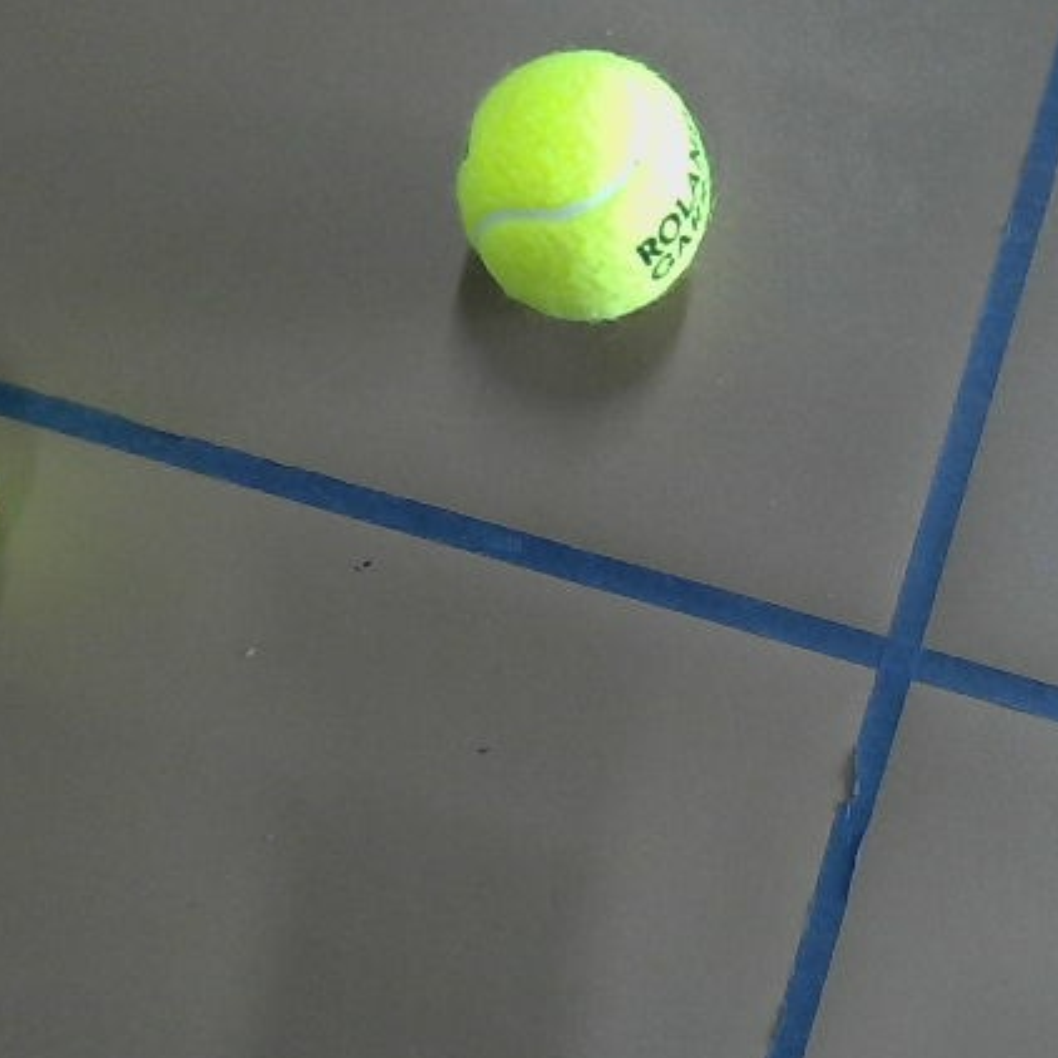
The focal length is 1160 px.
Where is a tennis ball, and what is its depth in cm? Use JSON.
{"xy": [585, 169], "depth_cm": 28.3}
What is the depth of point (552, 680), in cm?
34.2
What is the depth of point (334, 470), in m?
0.346
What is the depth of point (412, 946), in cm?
33.9
